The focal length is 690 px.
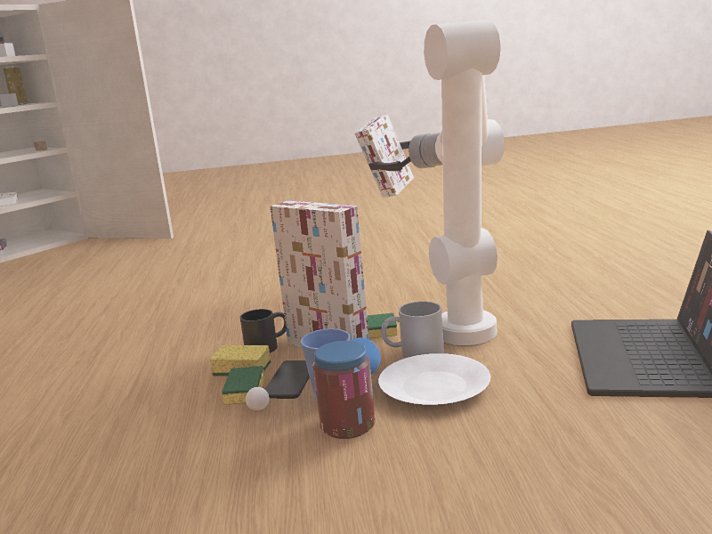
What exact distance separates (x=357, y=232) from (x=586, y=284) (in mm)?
640

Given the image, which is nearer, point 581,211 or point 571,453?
point 571,453

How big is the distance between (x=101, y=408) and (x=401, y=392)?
21.33 inches

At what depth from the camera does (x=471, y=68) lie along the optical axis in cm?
118.9

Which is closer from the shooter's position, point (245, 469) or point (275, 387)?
point (245, 469)

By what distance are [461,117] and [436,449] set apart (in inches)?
22.65

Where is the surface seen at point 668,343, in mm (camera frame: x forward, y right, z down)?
(1251, 569, 138)

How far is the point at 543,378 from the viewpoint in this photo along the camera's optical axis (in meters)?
1.192

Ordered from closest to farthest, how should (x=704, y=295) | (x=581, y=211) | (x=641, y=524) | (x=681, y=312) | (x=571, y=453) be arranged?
(x=641, y=524) → (x=571, y=453) → (x=704, y=295) → (x=681, y=312) → (x=581, y=211)

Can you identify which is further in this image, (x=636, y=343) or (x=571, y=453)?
(x=636, y=343)

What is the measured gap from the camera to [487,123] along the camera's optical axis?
1.374 meters

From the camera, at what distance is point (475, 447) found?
1.009 meters

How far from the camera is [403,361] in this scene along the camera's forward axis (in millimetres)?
1264

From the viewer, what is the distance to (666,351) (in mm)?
1221

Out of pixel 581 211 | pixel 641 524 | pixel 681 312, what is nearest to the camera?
pixel 641 524

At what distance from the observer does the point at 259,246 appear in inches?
87.49

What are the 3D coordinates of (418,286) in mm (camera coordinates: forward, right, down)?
(1715, 156, 48)

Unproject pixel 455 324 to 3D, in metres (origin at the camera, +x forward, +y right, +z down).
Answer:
(1.367, 0.197, 0.114)

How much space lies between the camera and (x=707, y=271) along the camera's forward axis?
4.068 feet

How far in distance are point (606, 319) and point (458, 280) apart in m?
0.317

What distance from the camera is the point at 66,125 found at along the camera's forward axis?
2.442m

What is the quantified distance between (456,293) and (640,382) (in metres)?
0.374

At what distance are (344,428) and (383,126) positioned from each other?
0.812 metres
